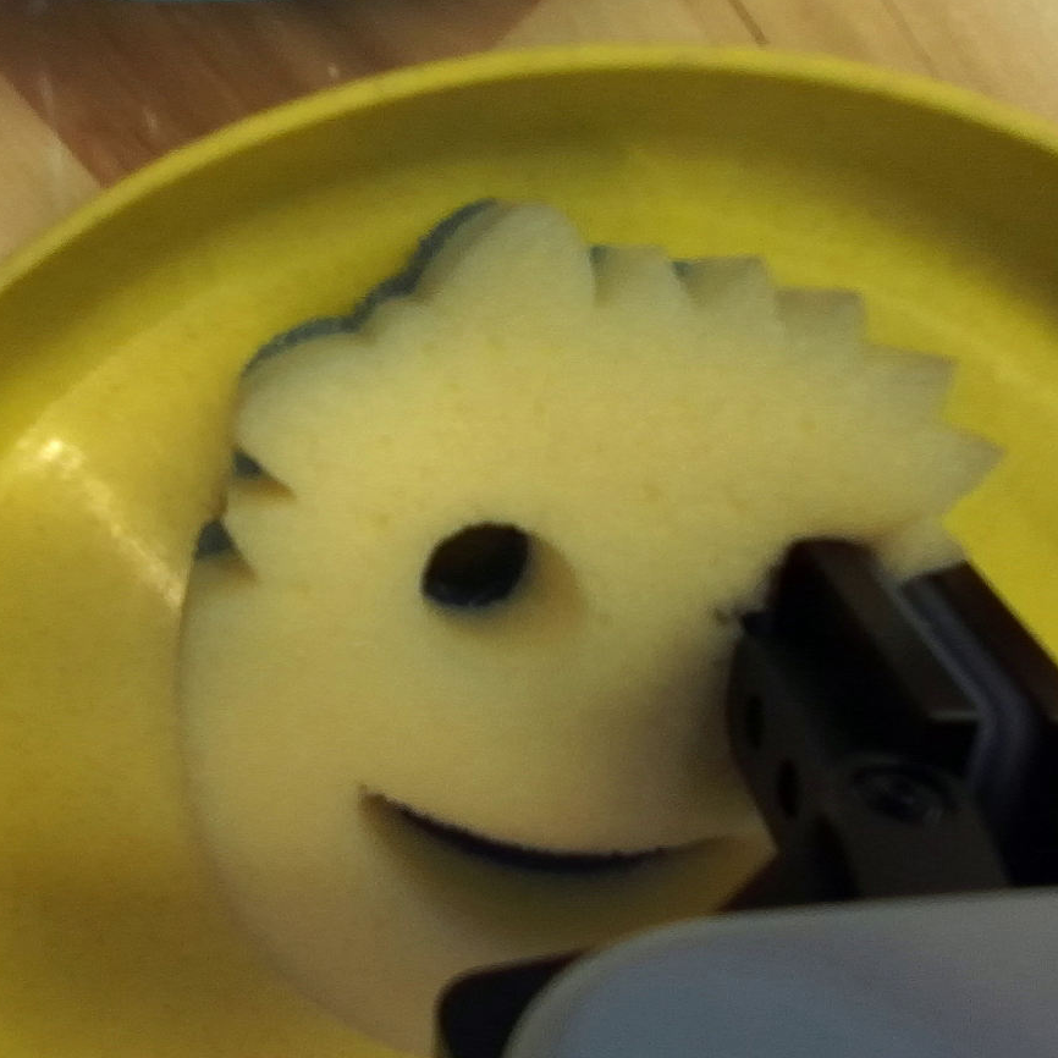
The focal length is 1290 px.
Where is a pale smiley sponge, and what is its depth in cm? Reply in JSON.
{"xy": [554, 441], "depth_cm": 14.3}
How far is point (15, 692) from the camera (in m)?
0.193
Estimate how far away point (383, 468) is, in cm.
14.6
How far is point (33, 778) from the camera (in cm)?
19.7
